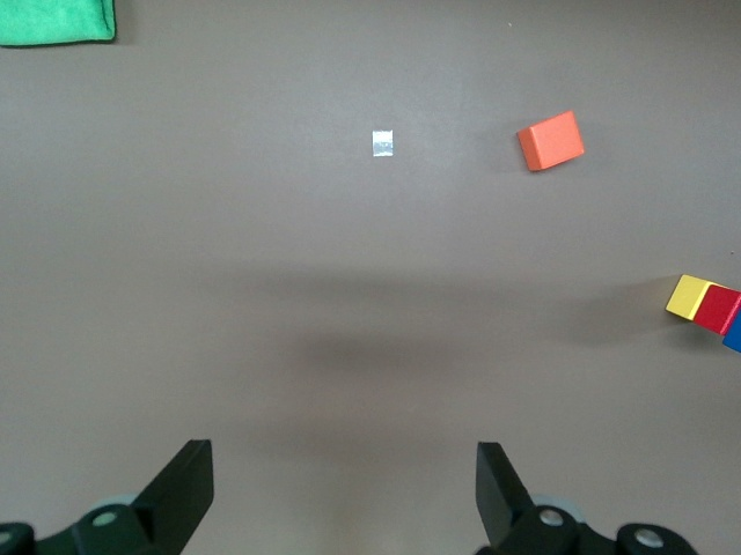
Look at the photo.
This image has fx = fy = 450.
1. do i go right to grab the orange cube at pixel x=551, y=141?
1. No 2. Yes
2
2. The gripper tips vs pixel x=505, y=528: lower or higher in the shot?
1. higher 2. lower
1
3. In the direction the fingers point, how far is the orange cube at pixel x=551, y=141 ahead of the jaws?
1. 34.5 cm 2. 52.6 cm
1
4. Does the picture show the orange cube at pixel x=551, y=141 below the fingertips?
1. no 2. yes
1
